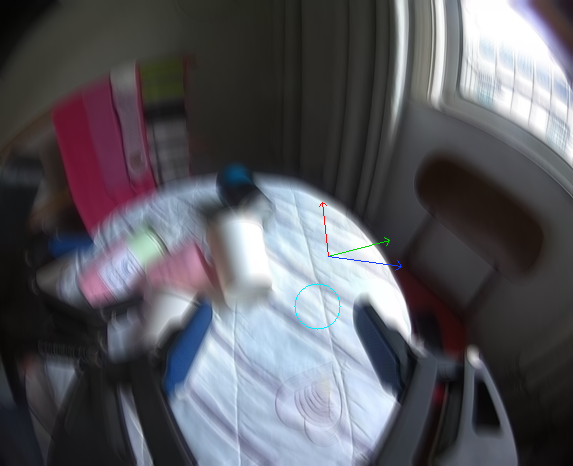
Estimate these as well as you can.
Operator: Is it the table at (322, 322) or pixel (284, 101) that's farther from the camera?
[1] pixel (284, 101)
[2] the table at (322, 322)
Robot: 1
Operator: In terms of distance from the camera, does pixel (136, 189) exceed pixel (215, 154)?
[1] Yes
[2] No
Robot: 2
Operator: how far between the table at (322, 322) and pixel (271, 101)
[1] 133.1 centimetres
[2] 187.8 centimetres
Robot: 1
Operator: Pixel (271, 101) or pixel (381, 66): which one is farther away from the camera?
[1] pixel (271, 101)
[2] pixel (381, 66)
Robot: 1
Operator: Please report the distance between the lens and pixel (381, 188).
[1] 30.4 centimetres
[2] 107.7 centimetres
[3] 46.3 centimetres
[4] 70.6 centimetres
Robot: 4
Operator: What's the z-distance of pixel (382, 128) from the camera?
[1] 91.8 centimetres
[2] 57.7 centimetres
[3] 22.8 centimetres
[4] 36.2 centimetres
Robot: 2
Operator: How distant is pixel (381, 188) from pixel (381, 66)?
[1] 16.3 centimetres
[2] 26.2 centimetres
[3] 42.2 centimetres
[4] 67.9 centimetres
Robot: 3
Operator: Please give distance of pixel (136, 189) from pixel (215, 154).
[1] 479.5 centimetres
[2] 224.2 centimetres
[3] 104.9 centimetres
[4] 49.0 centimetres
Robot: 4
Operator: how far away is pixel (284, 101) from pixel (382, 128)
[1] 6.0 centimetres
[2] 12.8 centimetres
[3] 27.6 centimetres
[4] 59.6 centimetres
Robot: 4
